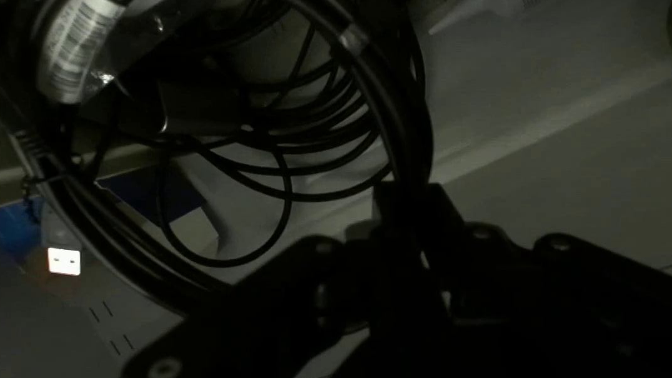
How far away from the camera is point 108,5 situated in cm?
14.4

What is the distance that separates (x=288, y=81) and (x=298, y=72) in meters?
0.011

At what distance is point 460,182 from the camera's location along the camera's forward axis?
0.315 m

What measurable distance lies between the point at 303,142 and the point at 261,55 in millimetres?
65

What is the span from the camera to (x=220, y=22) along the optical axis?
0.936 feet

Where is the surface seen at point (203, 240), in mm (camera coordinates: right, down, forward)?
(-111, 43, 384)

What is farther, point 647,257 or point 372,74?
point 647,257

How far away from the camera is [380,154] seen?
12.89 inches

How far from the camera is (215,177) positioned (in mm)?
365

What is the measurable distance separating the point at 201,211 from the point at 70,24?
9.38 inches

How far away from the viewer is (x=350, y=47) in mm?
132

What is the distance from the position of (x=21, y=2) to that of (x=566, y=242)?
177mm

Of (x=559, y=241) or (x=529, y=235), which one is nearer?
(x=559, y=241)

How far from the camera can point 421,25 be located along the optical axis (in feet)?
0.914

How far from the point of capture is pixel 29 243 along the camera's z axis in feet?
1.189

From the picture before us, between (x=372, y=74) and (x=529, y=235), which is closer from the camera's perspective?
(x=372, y=74)

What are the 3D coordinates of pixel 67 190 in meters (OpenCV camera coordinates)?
(-0.095, 0.001, 0.165)

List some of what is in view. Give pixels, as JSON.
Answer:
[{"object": "cable", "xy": [406, 129]}]
